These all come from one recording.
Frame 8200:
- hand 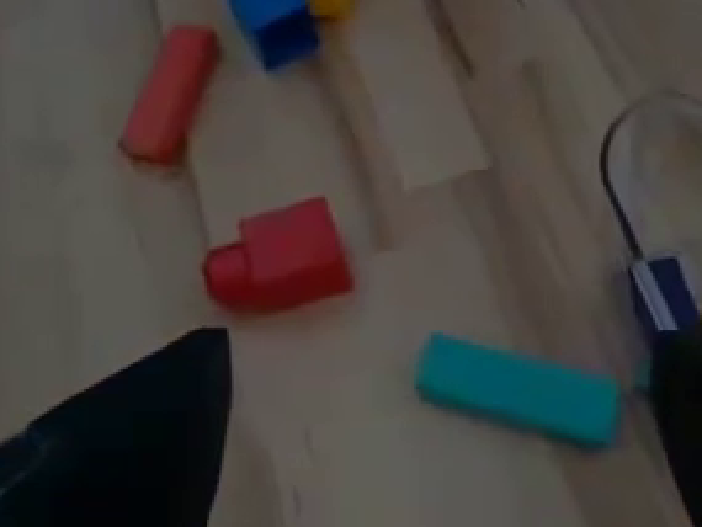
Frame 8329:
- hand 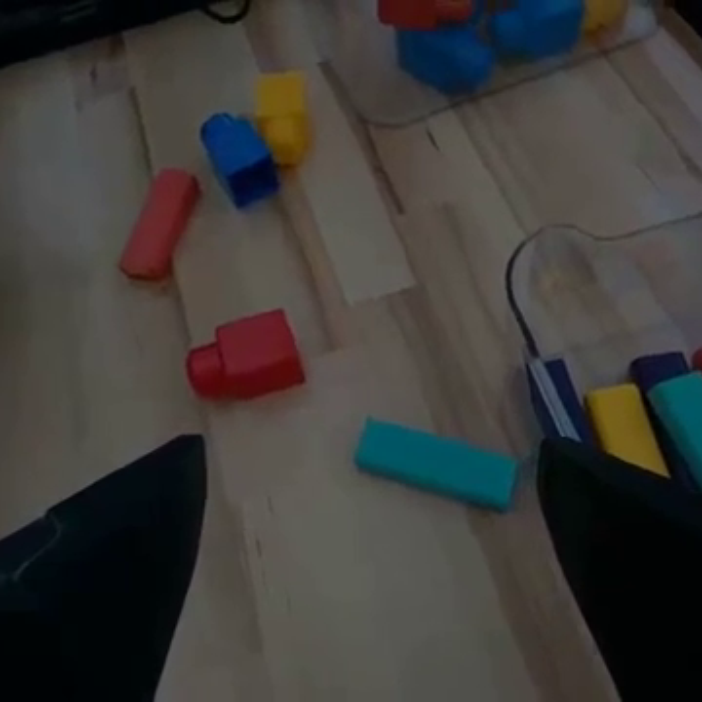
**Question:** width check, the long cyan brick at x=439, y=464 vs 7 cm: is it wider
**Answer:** no

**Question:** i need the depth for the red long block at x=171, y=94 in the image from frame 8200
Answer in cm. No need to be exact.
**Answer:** The depth at the red long block at x=171, y=94 in the image from frame 8200 is 39 cm.

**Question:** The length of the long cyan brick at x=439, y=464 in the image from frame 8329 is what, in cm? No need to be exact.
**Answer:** The estimate for the length of the long cyan brick at x=439, y=464 in the image from frame 8329 is 8 cm.

